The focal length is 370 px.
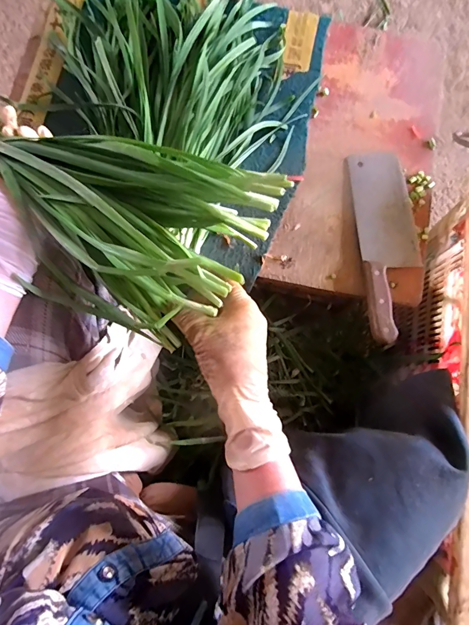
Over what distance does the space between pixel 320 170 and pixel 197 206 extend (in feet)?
1.179

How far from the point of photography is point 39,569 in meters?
0.291

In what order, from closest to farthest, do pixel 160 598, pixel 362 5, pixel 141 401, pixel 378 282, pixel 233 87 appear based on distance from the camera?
pixel 160 598, pixel 378 282, pixel 233 87, pixel 141 401, pixel 362 5

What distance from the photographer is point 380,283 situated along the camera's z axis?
21.22 inches

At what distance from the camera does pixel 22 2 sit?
1.077 m

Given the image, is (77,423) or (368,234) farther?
(368,234)

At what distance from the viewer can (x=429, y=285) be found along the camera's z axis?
66.2cm

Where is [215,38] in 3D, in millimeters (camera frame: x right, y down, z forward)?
(-31, -439, 600)

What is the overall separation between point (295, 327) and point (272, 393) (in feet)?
0.504

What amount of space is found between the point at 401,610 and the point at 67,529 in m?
0.800

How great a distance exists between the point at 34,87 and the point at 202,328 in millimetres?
575

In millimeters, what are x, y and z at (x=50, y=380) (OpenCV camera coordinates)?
(-182, 68, 370)

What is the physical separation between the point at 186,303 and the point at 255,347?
70 millimetres

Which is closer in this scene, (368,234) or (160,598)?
(160,598)

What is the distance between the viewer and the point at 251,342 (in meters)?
0.320

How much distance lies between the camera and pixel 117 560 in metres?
0.310

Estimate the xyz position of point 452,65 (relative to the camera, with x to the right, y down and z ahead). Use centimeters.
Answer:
(61.5, -69.6, 105.5)

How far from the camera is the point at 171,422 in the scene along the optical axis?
2.196 ft

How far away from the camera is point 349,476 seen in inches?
16.95

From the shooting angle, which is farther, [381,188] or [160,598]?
[381,188]

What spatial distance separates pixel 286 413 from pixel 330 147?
45.9 cm

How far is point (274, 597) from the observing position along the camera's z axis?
25.8 cm

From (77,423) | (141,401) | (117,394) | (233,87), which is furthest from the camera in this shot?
(141,401)
